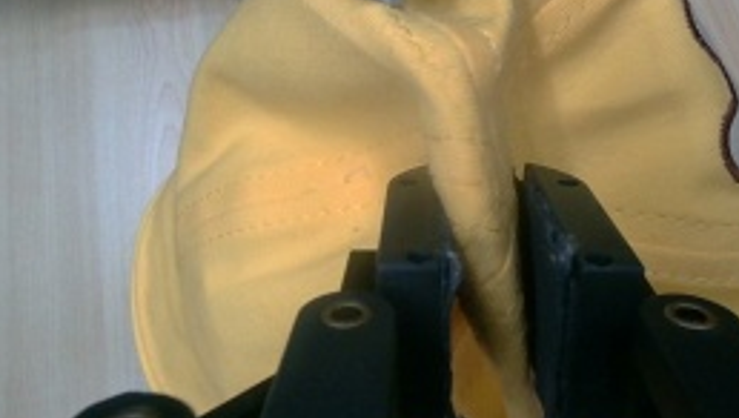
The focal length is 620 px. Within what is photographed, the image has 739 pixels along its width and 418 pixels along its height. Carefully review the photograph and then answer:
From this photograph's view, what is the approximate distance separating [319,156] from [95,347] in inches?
11.57

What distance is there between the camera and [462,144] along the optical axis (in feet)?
0.29

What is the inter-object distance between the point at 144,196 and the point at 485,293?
336 mm

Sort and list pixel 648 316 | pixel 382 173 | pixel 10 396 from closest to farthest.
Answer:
pixel 648 316 → pixel 382 173 → pixel 10 396

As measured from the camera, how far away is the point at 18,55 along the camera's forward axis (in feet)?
1.36

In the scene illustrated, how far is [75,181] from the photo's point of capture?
0.40 meters

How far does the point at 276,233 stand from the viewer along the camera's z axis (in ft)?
0.45

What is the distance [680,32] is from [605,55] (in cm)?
1.7

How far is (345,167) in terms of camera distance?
0.13m

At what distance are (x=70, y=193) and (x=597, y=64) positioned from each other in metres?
0.35

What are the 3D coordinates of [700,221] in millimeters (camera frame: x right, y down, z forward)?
(76, 3, 137)

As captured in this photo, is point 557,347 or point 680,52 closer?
point 557,347

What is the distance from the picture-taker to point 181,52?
0.41m

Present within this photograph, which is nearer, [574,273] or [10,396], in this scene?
[574,273]

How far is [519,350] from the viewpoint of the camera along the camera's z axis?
0.304ft

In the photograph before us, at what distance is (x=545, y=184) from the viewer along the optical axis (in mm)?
96

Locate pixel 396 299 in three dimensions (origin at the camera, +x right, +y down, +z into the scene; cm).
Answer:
(0.4, 1.1, 7.8)
